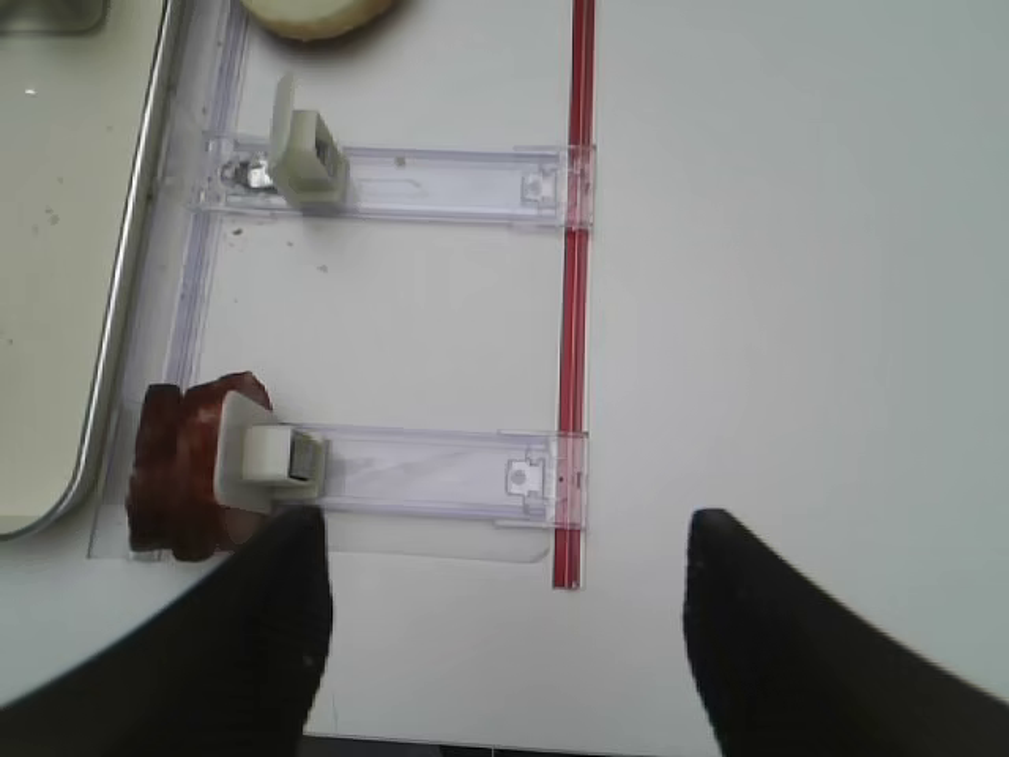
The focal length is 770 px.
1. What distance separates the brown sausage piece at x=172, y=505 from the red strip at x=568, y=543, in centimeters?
14.3 cm
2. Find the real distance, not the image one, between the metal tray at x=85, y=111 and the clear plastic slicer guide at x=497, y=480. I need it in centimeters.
25.2 cm
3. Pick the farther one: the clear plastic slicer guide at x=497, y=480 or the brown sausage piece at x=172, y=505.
the clear plastic slicer guide
